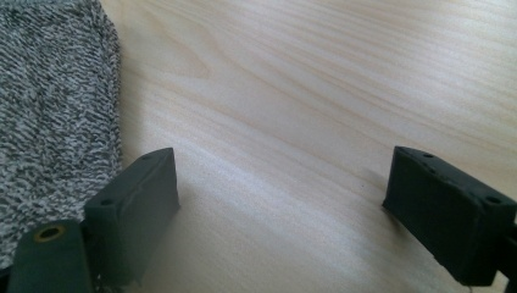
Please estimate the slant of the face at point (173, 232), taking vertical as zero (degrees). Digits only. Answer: 90
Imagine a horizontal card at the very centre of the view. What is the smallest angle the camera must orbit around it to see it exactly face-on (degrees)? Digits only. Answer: 28
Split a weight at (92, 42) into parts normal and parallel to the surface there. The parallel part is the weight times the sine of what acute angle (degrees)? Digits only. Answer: 13
